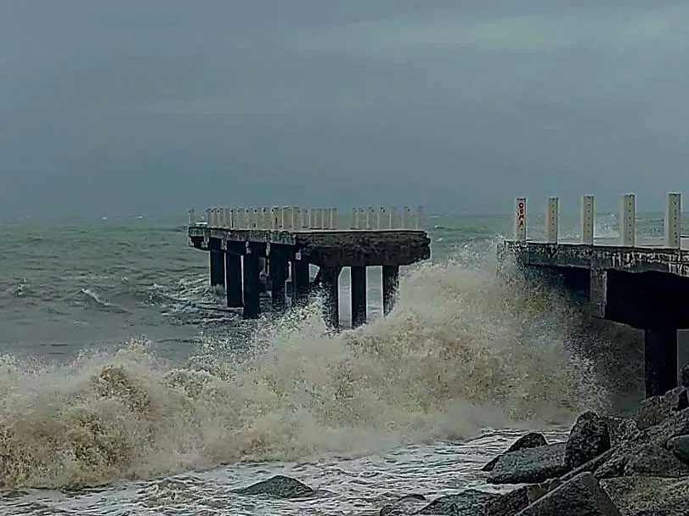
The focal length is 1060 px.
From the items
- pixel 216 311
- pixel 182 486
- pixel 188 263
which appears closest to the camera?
pixel 182 486

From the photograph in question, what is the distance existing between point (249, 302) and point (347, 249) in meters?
6.81

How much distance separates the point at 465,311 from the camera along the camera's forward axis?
1416 centimetres

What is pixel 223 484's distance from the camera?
8559 mm

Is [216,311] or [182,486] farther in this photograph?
[216,311]

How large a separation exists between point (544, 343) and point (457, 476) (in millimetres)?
5719

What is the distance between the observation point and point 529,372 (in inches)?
513

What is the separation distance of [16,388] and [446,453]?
419 centimetres

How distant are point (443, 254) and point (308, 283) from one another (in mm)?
8341

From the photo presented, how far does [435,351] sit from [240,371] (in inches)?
95.4

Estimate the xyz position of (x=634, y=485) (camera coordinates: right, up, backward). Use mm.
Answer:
(1508, -1183, -5489)

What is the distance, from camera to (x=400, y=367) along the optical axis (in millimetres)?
12778

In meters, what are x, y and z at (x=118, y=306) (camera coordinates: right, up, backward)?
(-6.04, -1.31, -28.25)

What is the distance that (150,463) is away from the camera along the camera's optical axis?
9305mm

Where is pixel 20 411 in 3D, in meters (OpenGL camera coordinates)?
(-2.97, -1.41, -9.69)

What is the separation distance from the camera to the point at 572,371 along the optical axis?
13.4 meters

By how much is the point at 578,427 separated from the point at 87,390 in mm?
5048

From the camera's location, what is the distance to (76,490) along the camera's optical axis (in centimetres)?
869

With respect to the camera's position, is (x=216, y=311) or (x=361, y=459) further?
(x=216, y=311)

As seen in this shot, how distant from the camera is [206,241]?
96.0 ft

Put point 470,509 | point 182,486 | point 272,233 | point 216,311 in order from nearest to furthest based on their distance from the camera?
point 470,509 → point 182,486 → point 272,233 → point 216,311

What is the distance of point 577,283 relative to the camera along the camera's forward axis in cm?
1499

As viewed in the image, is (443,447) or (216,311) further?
(216,311)
